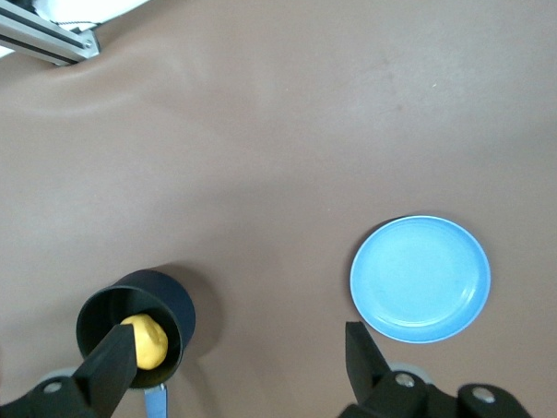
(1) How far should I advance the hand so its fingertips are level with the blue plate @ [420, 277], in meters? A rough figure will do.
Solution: 0.36 meters or so.
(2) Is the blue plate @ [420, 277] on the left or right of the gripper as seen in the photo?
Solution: right
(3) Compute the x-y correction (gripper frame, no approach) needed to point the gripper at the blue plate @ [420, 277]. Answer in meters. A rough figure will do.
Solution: It's 0.25 meters right and 0.10 meters down.
